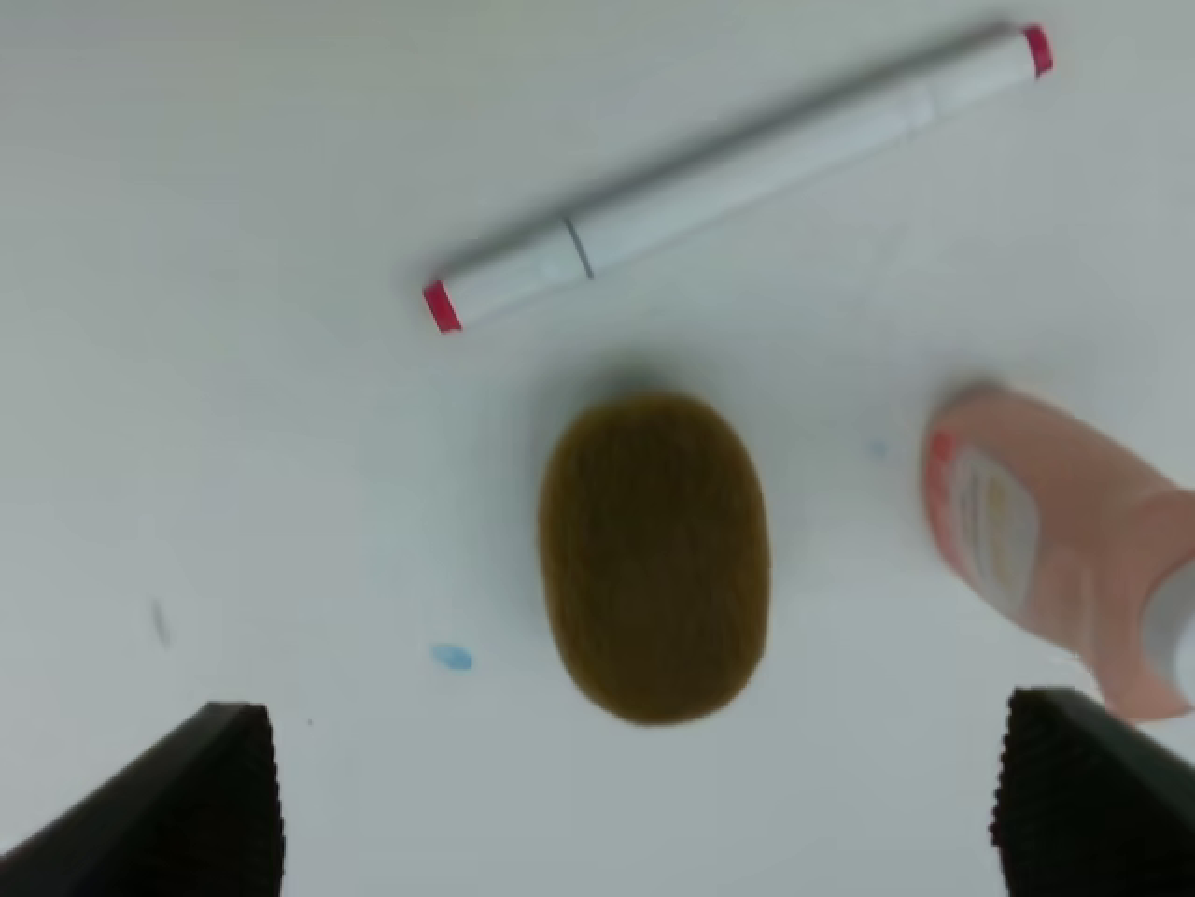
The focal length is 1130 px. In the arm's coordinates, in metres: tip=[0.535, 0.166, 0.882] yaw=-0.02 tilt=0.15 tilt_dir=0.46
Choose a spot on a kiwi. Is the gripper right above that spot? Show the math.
Kiwi: pixel (654, 555)
Going straight down, the gripper lands at: (528, 369)
Offset right in the image ≈ 0.024 m
Offset up in the image ≈ -0.033 m
Image right, in the arm's axes = (cos(yaw), sin(yaw)) = (cos(-0.02), sin(-0.02)) = (1.000, -0.020)
Image up, in the arm's axes = (-sin(yaw), cos(yaw)) = (0.020, 1.000)
Move = offset right · image right + offset up · image up = 0.024 · (1.000, -0.020) + (-0.033) · (0.020, 1.000) = (0.023, -0.033) m
Goal = tip + move = (0.535, 0.166) + (0.023, -0.033) = (0.558, 0.133) m
Distance to move = √(0.023² + (-0.033)²) = 0.040 m
Lined up (within 0.02 m)? 0.040 ≥ 0.02, so no
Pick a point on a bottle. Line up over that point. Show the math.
Bottle: pixel (1055, 561)
Going straight down, the gripper lands at: (528, 369)
Offset right in the image ≈ 0.101 m
Offset up in the image ≈ -0.027 m
Image right, in the arm's axes = (cos(yaw), sin(yaw)) = (cos(-0.02), sin(-0.02)) = (1.000, -0.020)
Image up, in the arm's axes = (-sin(yaw), cos(yaw)) = (0.020, 1.000)
Move = offset right · image right + offset up · image up = 0.101 · (1.000, -0.020) + (-0.027) · (0.020, 1.000) = (0.100, -0.029) m
Goal = tip + move = (0.535, 0.166) + (0.100, -0.029) = (0.635, 0.137) m
Distance to move = √(0.100² + (-0.029)²) = 0.104 m
Lined up already (within 0.02 m)? 0.104 ≥ 0.02, so no
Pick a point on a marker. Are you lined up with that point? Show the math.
Marker: pixel (729, 172)
Going straight down, the gripper lands at: (528, 369)
Offset right in the image ≈ 0.046 m
Offset up in the image ≈ 0.046 m
Image right, in the arm's axes = (cos(yaw), sin(yaw)) = (cos(-0.02), sin(-0.02)) = (1.000, -0.020)
Image up, in the arm's axes = (-sin(yaw), cos(yaw)) = (0.020, 1.000)
Move = offset right · image right + offset up · image up = 0.046 · (1.000, -0.020) + 0.046 · (0.020, 1.000) = (0.047, 0.045) m
Goal = tip + move = (0.535, 0.166) + (0.047, 0.045) = (0.582, 0.211) m
Distance to move = √(0.047² + 0.045²) = 0.065 m
Lined up (within 0.02 m)? 0.065 ≥ 0.02, so no
